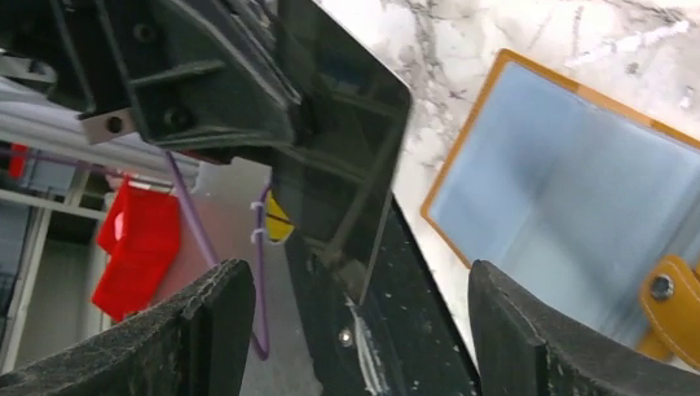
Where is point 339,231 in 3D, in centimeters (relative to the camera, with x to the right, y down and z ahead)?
(-0.3, 0.9, 15.5)

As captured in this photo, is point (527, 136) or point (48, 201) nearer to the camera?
point (527, 136)

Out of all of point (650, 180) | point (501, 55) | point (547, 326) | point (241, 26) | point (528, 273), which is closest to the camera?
point (547, 326)

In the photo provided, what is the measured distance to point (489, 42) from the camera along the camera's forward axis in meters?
0.318

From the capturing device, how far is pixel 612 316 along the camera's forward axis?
0.205 meters

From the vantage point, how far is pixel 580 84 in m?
0.253

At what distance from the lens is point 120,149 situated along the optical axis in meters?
0.662

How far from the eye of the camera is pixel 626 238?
208 millimetres

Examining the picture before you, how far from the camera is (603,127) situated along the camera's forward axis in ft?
0.758

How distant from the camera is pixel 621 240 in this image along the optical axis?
0.210 meters

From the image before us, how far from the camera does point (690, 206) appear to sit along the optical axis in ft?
0.615

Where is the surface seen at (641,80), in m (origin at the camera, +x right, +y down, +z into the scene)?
(0.121, -0.049, 0.226)

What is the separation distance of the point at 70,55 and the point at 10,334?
8.207 ft

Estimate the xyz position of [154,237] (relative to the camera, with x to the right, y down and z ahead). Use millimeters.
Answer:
(-264, 54, 776)

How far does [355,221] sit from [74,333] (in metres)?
2.590

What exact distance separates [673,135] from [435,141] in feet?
0.498

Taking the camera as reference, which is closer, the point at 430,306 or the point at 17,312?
the point at 430,306

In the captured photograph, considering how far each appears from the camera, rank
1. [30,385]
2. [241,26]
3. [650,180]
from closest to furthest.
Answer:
1. [30,385]
2. [241,26]
3. [650,180]

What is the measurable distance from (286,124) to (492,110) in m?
0.167

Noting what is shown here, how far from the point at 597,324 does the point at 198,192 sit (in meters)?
0.636

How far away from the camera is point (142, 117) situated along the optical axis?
0.200 m

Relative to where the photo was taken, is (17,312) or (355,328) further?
(17,312)

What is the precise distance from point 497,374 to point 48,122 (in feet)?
2.075
